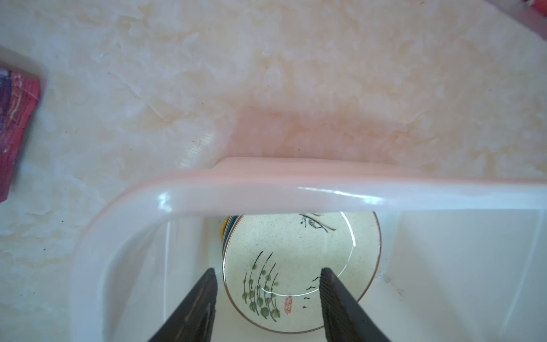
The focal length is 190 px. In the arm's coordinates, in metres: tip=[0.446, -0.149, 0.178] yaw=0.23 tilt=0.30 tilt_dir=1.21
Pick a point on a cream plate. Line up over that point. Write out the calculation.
Cream plate: at (278, 248)
Going straight down, the gripper lands at: (249, 180)
Offset right in the picture ≈ 0.024 m
Offset up in the picture ≈ -0.047 m
Picture right, in the arm's axes = (cos(yaw), sin(yaw)) = (cos(0.23), sin(0.23)) = (0.974, 0.228)
Picture up, in the arm's axes = (-sin(yaw), cos(yaw)) = (-0.228, 0.974)
Move = offset right × picture right + offset up × picture up = 0.024 × (0.974, 0.228) + (-0.047) × (-0.228, 0.974) = (0.034, -0.040) m
Target = tip + move = (0.446, -0.149) + (0.034, -0.040) = (0.480, -0.189) m
Length of the move = √(0.034² + (-0.040)²) = 0.052 m
Already lined up (within 0.02 m)? 0.052 ≥ 0.02, so no
